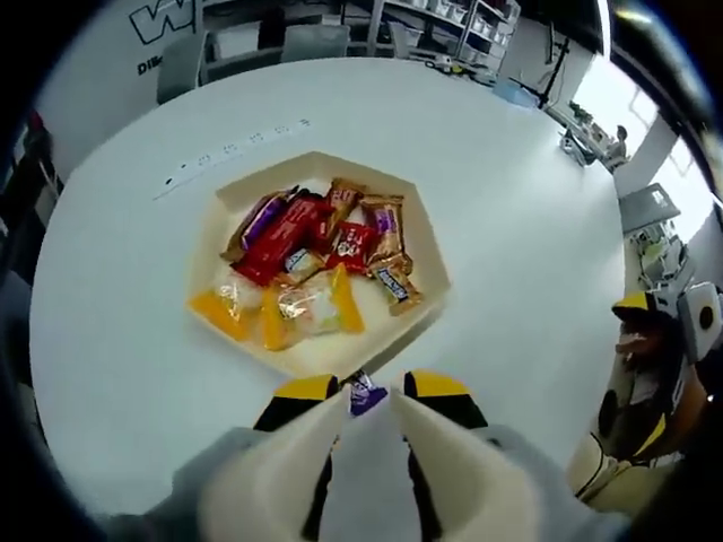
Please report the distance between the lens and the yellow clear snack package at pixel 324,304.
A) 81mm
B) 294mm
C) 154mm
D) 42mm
C
